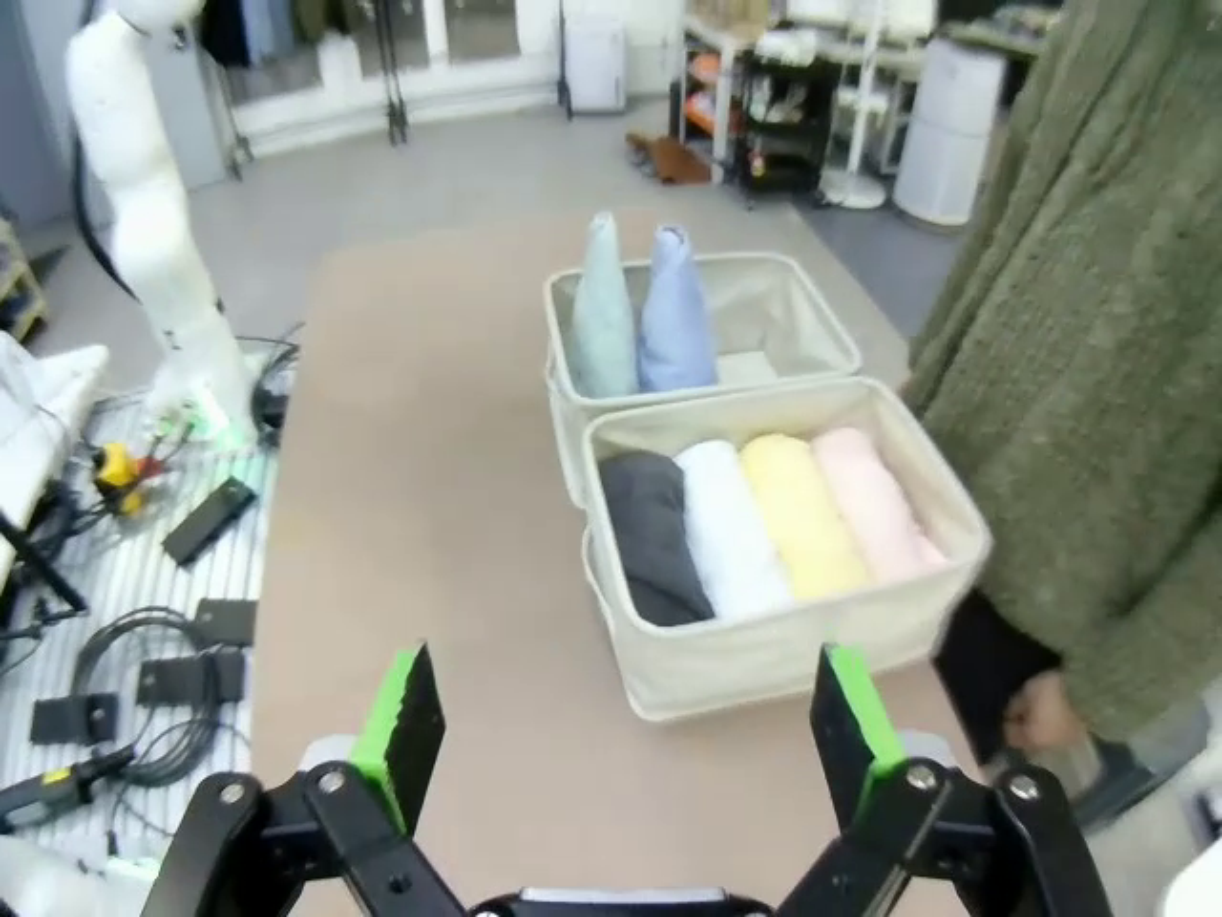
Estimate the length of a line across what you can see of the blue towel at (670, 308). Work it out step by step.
Actual size ≈ 6.3 cm
Endpoints: (642, 310), (705, 307)
Apparent size = √((705 − 642)² + (310 − 307)²) = 63 px
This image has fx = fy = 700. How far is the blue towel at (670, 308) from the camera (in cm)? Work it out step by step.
Distance from the camera = focal length × actual size / apparent size = 700 × 6.3 / 63 = 70.0 cm
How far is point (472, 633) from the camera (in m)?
0.589
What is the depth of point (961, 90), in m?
2.376
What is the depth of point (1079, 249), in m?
0.426
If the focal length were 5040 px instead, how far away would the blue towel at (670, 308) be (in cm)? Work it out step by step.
Distance from the camera = focal length × actual size / apparent size = 5040 × 6.3 / 63 = 504.0 cm
